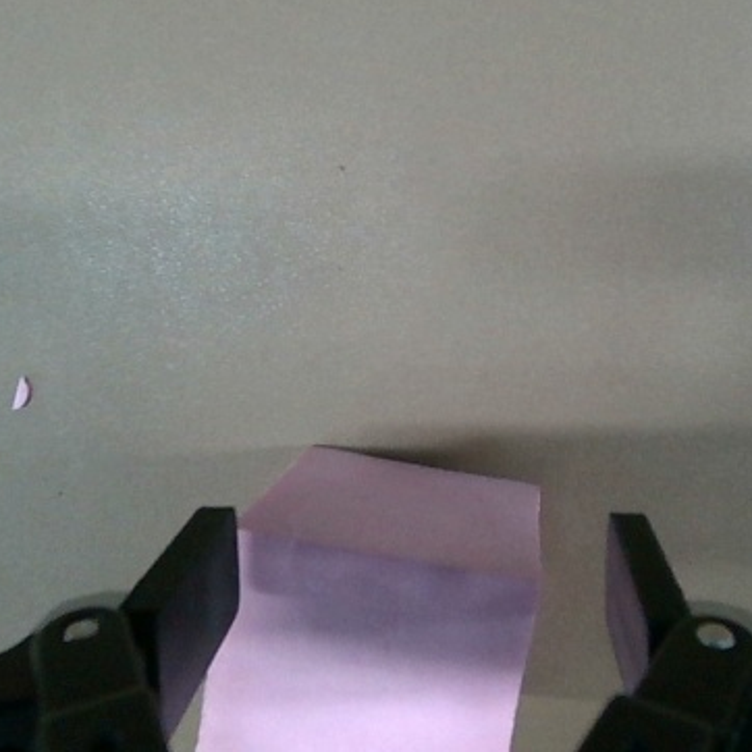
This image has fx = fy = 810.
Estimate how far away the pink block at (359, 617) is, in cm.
15.8
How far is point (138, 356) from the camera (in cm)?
22.2
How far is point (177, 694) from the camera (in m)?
0.12
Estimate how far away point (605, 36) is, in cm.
20.8
